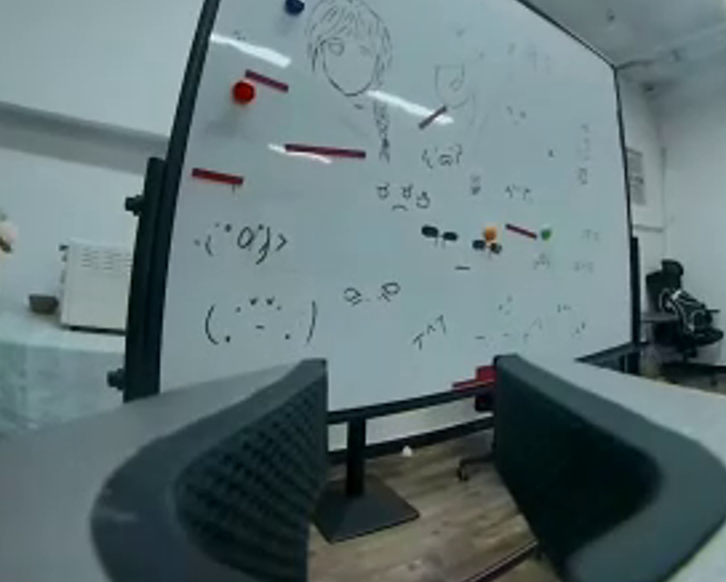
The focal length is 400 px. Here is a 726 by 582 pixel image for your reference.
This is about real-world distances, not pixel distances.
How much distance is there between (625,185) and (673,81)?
3.461 m

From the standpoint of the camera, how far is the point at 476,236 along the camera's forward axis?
0.761m

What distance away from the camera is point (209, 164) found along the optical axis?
1.702ft

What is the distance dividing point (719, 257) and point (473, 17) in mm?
3769

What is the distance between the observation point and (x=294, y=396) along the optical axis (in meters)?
0.089

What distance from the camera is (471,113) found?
0.720 m

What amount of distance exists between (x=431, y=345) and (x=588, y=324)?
516 millimetres

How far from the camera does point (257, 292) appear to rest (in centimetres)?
58.0

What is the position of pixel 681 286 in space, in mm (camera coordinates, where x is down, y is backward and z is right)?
(141, -3263, 3008)

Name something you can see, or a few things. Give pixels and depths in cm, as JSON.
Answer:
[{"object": "whiteboard", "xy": [404, 204], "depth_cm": 67.5}]

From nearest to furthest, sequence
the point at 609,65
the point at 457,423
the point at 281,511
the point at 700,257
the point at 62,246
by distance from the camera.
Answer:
the point at 281,511 < the point at 609,65 < the point at 62,246 < the point at 457,423 < the point at 700,257

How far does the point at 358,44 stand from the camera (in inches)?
23.26

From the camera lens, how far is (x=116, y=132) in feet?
4.778

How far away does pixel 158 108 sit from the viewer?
1.469 m

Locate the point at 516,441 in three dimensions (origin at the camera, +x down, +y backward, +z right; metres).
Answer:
(0.036, -0.092, 0.034)

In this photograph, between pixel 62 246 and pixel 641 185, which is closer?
pixel 62 246

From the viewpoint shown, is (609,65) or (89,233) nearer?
(609,65)

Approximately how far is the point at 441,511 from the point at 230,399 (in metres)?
1.873
